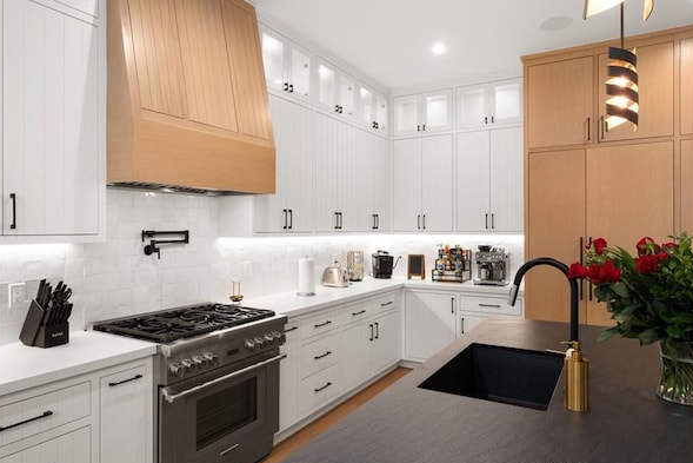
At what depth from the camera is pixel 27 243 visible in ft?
6.73

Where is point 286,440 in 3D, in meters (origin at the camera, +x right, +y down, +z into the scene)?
(-0.42, 1.44, 3.22)

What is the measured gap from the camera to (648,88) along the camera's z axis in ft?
12.1

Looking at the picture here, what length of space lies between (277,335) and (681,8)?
358 centimetres

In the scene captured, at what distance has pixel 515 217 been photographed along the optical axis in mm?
4580

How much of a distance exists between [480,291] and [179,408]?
9.87 ft

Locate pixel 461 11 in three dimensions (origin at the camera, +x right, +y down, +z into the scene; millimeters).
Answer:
(820, -1564, 3306)

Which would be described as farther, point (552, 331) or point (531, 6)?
point (531, 6)

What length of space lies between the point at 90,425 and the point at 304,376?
61.4 inches

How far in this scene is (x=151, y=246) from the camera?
2872mm

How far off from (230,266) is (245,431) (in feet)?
4.00

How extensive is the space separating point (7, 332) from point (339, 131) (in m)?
2.96

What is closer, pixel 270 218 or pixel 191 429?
pixel 191 429

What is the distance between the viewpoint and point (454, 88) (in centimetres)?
489

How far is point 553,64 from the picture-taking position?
405 cm

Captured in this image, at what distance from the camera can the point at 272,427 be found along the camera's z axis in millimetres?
2915

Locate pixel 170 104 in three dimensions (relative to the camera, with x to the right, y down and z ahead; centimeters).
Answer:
(-95, -68, 250)

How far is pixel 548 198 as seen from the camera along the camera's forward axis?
4049 mm

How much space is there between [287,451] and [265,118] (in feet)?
7.28

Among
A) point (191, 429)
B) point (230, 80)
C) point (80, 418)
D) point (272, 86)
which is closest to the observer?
point (80, 418)

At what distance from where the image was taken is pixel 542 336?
88.7 inches

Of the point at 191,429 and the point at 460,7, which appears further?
the point at 460,7

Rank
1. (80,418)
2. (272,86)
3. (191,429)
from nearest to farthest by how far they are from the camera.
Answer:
(80,418)
(191,429)
(272,86)
